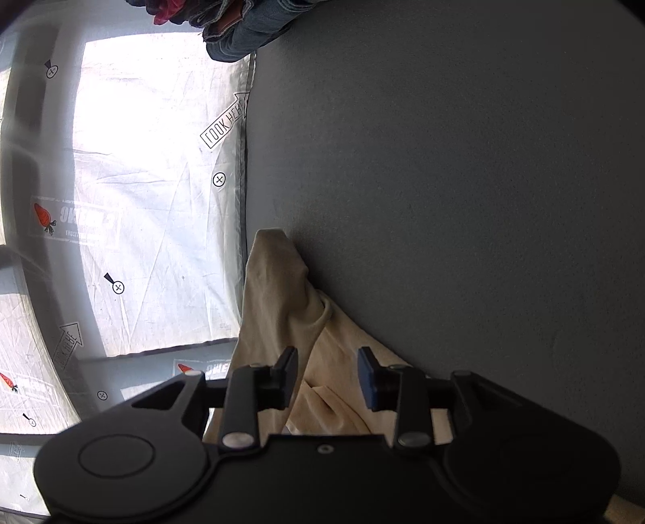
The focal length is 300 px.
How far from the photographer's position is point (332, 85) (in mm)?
240

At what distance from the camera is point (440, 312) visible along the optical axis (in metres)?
0.17

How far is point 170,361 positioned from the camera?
623mm

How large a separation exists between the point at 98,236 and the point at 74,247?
0.200 feet

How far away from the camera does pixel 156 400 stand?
0.07 metres

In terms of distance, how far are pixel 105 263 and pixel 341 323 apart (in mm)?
511

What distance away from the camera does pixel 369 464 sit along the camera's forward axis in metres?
0.05

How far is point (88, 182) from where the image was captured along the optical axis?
413 millimetres

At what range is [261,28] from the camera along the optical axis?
0.690ft

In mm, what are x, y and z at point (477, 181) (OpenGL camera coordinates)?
(75, 50, -133)

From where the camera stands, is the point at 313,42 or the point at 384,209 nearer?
the point at 384,209

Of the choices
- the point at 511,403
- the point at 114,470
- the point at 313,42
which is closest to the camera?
the point at 114,470

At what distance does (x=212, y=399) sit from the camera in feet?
0.29

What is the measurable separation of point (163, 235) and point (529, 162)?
60.5 cm

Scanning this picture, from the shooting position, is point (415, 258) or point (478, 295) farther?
point (415, 258)

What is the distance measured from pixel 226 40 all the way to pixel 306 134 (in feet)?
0.53

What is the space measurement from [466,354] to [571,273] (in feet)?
0.26

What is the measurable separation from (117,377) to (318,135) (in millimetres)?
686

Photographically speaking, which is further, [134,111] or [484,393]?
[134,111]

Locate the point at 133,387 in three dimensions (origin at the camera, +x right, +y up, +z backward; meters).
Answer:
(-0.482, -0.261, -0.587)

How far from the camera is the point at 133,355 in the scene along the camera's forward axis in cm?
56.9

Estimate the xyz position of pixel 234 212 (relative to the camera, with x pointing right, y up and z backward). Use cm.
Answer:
(-20.1, 14.3, -59.7)

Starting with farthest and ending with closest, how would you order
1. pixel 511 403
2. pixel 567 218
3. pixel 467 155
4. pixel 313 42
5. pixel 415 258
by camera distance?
1. pixel 313 42
2. pixel 415 258
3. pixel 467 155
4. pixel 567 218
5. pixel 511 403
